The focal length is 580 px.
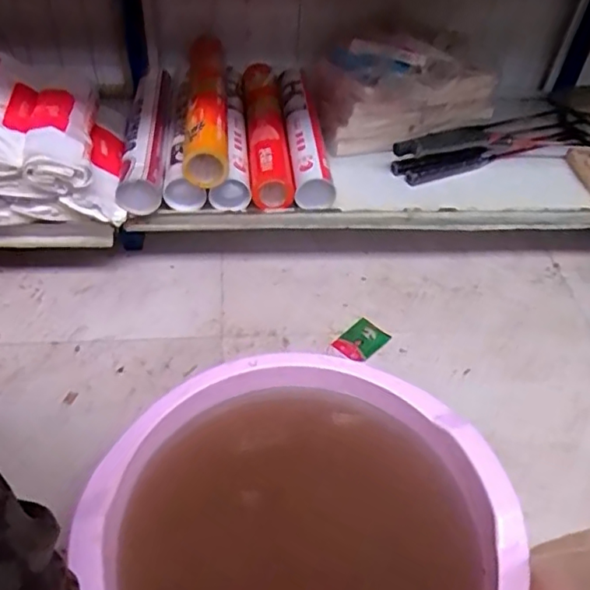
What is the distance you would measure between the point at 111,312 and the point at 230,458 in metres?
0.300

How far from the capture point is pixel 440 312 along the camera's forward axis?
94.9 cm

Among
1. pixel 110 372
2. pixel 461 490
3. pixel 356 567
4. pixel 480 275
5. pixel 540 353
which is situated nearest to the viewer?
pixel 461 490

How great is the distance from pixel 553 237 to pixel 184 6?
0.817 m

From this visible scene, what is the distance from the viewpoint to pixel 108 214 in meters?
0.817

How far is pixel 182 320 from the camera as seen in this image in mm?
872

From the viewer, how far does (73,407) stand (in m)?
0.761

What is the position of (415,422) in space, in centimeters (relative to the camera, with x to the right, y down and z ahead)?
(12.8, 13.5, 61.2)

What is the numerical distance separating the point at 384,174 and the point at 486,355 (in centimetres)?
35.3

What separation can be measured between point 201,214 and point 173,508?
1.360 ft

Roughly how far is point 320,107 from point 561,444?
2.177 ft

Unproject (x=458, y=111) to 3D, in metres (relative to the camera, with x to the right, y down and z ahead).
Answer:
(0.313, -0.352, 1.107)

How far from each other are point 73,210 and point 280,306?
0.332m

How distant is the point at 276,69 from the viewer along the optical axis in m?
1.037

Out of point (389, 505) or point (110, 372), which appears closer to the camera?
point (389, 505)

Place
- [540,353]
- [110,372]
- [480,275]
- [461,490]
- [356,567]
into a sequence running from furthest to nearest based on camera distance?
1. [480,275]
2. [540,353]
3. [110,372]
4. [356,567]
5. [461,490]

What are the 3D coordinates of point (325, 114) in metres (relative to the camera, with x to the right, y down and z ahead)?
(0.053, -0.315, 1.004)

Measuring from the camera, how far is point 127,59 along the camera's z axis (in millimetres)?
1013

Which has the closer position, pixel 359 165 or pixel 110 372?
pixel 110 372

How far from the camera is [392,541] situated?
0.618 m

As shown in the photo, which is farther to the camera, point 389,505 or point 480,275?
point 480,275

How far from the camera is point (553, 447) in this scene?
31.36 inches

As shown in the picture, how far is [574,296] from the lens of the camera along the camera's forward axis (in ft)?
3.374
